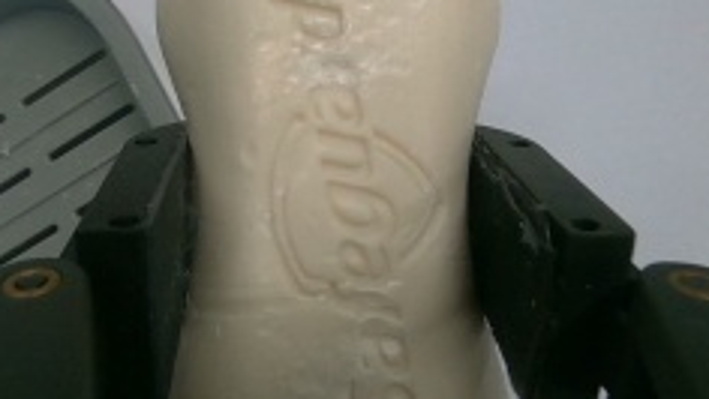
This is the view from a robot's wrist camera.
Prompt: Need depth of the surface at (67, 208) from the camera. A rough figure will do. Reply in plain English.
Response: 15 cm, roughly.

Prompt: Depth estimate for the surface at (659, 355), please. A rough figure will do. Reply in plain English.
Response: I'd estimate 7 cm.

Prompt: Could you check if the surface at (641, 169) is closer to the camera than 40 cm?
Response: Yes

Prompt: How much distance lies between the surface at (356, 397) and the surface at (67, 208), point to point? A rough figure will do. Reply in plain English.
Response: That's roughly 11 cm.

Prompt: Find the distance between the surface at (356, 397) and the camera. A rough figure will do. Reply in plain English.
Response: I'd estimate 8 cm.

